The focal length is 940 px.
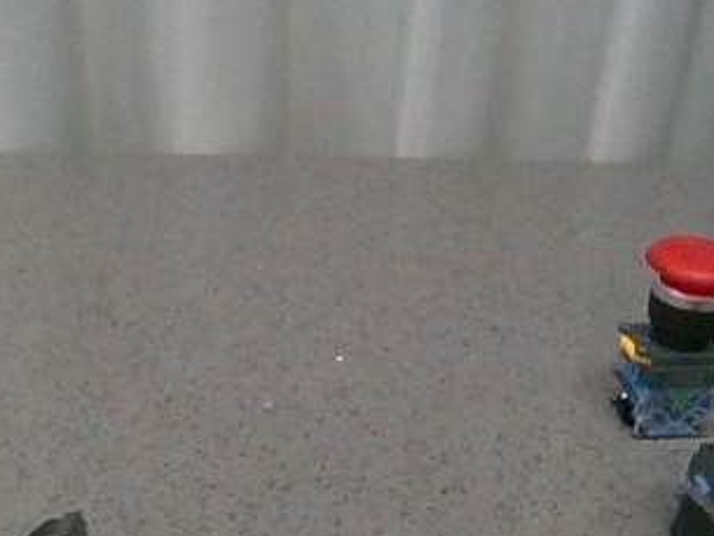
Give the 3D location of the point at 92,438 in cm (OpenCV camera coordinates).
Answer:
(-10.7, 6.9, 36.8)

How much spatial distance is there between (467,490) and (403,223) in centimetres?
26.9

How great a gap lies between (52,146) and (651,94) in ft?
1.45

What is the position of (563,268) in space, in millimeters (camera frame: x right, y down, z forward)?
(116, 1, 545)

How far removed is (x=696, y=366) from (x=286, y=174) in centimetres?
36.8

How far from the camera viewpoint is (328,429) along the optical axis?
0.38 metres

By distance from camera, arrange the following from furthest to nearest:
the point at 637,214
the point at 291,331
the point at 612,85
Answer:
the point at 612,85 → the point at 637,214 → the point at 291,331

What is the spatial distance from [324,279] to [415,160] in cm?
23.3

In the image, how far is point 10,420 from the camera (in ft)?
1.23

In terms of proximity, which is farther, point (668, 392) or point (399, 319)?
point (399, 319)

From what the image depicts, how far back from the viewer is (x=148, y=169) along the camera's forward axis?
2.221ft

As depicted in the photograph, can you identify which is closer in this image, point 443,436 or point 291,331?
point 443,436

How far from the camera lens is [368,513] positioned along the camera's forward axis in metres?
0.34

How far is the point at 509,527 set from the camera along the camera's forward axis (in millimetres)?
335

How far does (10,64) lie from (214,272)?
266mm

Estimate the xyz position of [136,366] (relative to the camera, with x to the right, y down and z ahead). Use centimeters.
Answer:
(-10.1, 4.5, 41.9)

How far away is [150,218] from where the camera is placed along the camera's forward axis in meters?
0.59

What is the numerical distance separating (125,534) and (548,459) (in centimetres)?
16.8

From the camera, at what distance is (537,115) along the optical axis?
0.72 metres

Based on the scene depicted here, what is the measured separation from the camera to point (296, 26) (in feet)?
2.24

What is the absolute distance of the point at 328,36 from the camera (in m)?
0.68

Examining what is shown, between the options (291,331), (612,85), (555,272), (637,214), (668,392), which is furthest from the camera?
(612,85)

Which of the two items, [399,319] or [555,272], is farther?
[555,272]
